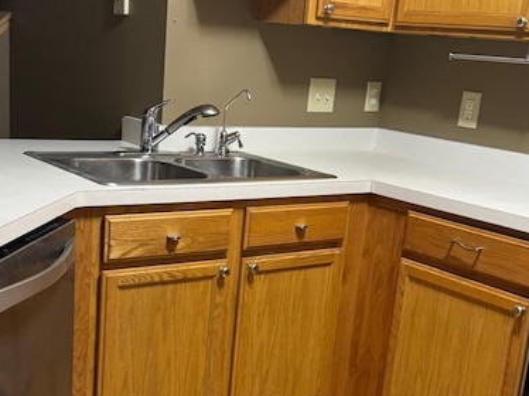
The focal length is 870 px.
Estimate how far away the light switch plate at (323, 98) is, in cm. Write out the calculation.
Edges: (321, 78), (321, 113)
Real size ≈ 13.5 cm
Size in the image = 113 − 78 = 35 px
Depth = focal length × real size / size in the image = 870 × 13.5 / 35 = 335.6 cm
